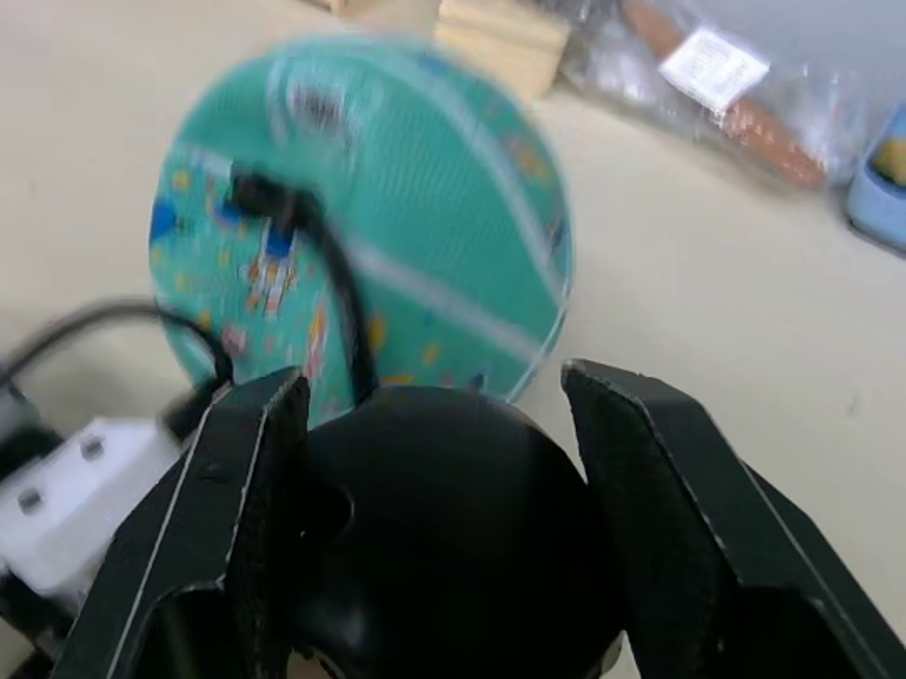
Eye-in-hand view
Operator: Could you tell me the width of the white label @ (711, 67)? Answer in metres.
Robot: approximately 0.061 m
